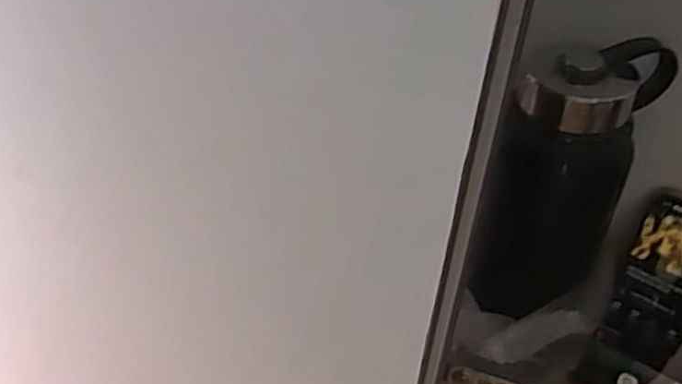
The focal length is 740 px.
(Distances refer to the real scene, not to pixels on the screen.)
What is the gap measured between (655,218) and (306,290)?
0.832 ft

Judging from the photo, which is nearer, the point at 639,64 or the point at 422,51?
the point at 422,51

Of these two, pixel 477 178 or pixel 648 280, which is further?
pixel 648 280

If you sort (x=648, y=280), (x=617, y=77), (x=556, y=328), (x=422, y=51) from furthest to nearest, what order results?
1. (x=648, y=280)
2. (x=556, y=328)
3. (x=617, y=77)
4. (x=422, y=51)

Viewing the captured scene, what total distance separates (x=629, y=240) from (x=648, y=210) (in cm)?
2.6

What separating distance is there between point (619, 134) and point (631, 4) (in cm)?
8.4

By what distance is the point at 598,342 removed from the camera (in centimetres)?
57.1

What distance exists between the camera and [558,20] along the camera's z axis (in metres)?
0.481

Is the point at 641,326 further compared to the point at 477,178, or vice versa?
the point at 641,326

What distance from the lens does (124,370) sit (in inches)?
20.49

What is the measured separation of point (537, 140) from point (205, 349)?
25.3 centimetres

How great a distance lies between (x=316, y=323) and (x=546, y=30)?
0.780ft

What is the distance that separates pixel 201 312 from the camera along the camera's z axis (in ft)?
1.618

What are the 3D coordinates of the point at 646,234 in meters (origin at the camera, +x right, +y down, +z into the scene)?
(0.212, 0.029, 0.533)

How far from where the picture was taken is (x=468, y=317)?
0.510 meters

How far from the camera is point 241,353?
48.1 centimetres

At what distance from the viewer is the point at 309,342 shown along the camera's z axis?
45.7 centimetres

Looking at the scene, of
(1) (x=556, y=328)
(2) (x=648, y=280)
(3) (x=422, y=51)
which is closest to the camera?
(3) (x=422, y=51)

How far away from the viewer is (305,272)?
1.460 ft

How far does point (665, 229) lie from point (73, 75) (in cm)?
43.4

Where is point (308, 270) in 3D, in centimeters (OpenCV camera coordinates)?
(-2.0, 4.7, 44.3)

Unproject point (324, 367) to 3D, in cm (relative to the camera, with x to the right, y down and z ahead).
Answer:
(-1.0, 10.8, 45.6)

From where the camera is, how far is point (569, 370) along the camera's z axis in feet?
1.882
